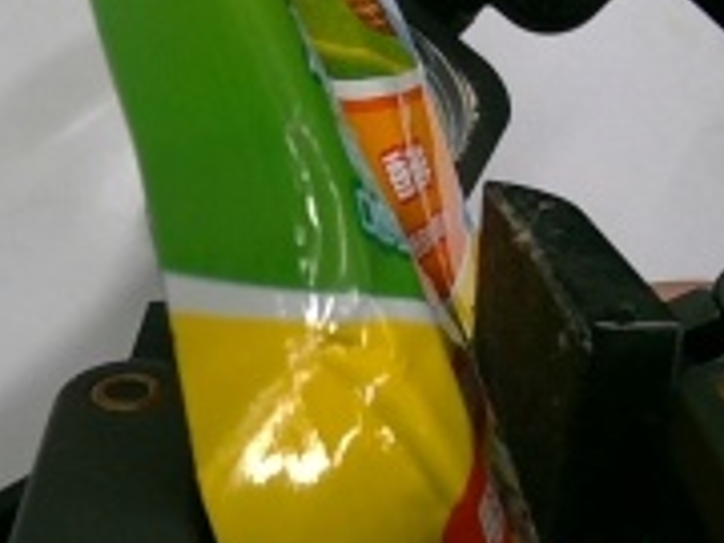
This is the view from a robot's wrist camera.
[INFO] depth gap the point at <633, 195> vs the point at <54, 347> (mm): 152
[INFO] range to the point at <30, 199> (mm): 261
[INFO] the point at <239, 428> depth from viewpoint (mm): 67
